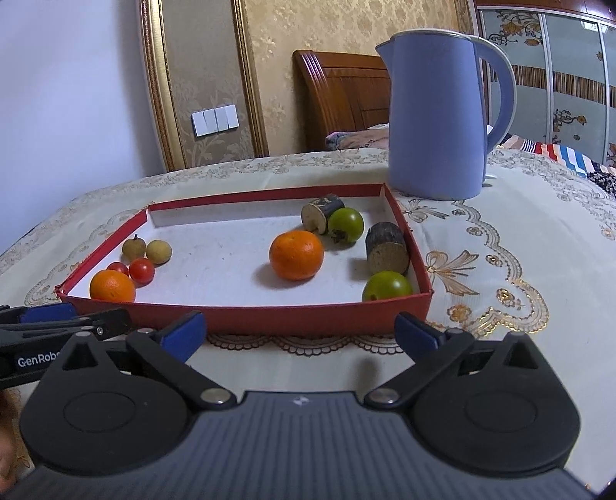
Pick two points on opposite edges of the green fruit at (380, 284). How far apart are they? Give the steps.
Actual span ≈ 2.9 cm
Edge pixels: (364, 287), (408, 281)
Span in pixels = √((408 − 364)² + (287 − 281)²) = 44 px
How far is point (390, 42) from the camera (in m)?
0.301
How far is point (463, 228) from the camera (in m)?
0.272
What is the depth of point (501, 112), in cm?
31.4
